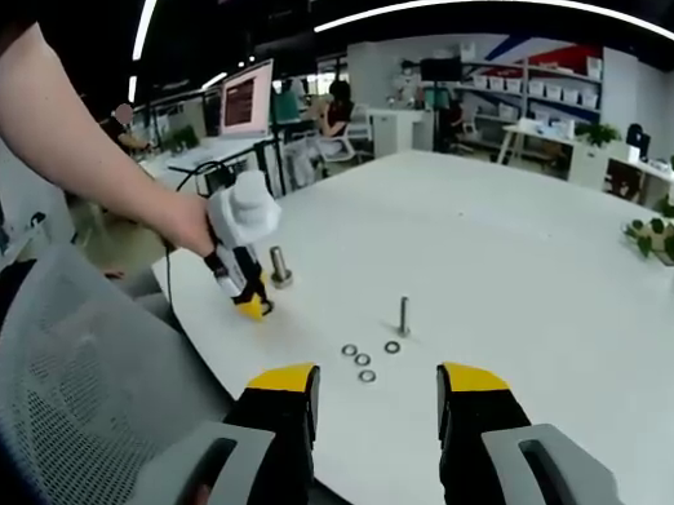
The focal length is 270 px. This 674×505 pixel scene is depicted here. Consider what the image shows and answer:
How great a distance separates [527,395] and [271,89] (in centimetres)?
88.3

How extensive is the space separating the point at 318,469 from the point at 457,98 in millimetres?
5644

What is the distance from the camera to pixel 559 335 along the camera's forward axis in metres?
0.262

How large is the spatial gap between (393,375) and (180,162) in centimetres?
87.5

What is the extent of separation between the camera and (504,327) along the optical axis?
11.82 inches

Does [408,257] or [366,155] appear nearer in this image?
[408,257]

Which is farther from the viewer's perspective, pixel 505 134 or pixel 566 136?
pixel 505 134

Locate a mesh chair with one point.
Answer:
[76,389]

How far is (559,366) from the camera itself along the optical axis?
22.5cm

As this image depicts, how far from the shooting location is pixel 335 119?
2.236 m

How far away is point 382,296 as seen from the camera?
1.278ft

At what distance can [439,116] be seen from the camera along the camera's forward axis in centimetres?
354.5

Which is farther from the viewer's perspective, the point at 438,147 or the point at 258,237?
the point at 438,147

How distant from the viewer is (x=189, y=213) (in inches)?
10.72

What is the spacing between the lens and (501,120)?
3.852 m

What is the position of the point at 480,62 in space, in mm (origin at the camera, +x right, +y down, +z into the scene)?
(2586, -3574, 3657)

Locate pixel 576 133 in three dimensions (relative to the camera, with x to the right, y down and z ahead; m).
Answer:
(2.570, -1.304, 1.895)

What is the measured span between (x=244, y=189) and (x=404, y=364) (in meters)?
0.257
